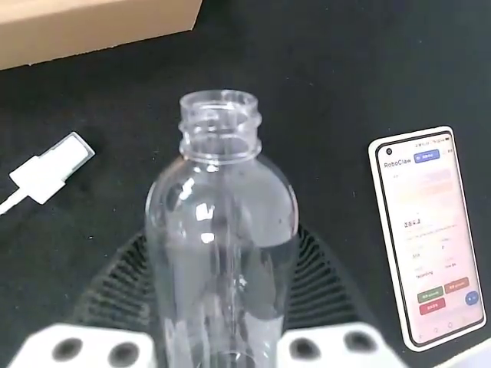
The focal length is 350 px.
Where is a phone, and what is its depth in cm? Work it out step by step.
Location: (426, 231)
Endpoints: (408, 133), (447, 340)
Size in the image = √((447 − 408)² + (340 − 133)²) = 211 px
True size ≈ 16.6 cm
Depth = focal length × true size ÷ size in the image = 350 × 16.6 ÷ 211 = 27.5 cm
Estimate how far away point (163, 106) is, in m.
0.224
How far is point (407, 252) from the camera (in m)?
0.264
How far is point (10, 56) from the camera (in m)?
0.182
